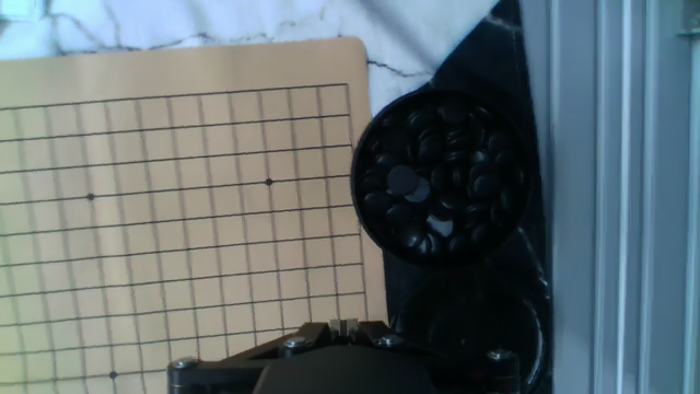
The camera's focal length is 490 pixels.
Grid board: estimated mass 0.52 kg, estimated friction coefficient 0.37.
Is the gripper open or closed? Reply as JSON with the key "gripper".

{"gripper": "closed"}

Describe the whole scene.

A tan board with a black grid lies on a white marble-patterned surface, with no pieces on it. To its right is a round black container full of shiny black playing pieces, with another dark round container below it. Part of a black gripper shows at the bottom, and pale grey vertical strips run along the right side.

Tell me the distance from the viewpoint to pixel (172, 130). Answer in mm.

376 mm

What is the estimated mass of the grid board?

0.52 kg

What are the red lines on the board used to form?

The lines on the board are black, not red, and they form a grid.

